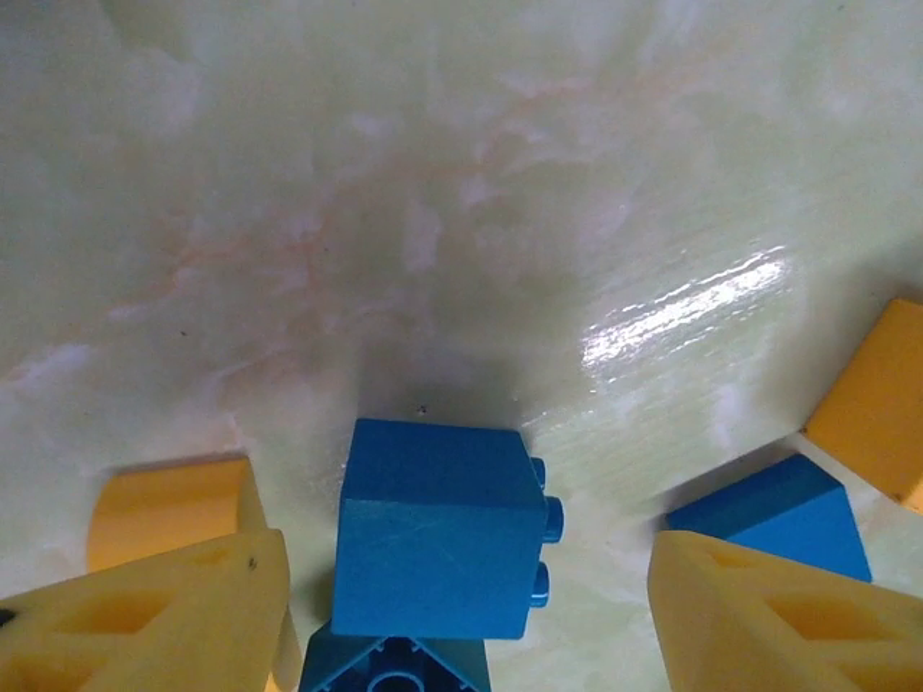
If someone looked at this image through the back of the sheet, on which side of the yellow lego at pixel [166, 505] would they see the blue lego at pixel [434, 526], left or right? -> left
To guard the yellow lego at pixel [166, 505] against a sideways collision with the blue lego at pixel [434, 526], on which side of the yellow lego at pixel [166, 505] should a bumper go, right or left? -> right
